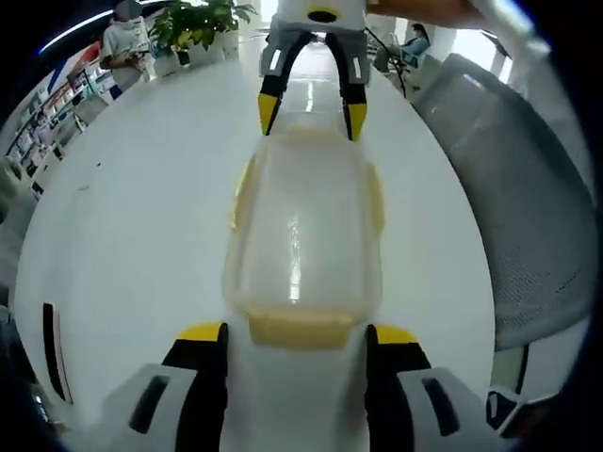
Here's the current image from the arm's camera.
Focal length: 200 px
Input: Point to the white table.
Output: (133, 217)
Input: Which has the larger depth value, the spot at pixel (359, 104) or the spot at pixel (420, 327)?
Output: spot at pixel (359, 104)
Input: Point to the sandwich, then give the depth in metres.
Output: can't see any sandwich
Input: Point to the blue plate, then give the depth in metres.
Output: not in this picture
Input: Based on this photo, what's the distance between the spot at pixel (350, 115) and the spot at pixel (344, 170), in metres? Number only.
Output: 0.059
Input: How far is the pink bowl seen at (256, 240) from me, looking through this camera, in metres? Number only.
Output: not in this picture
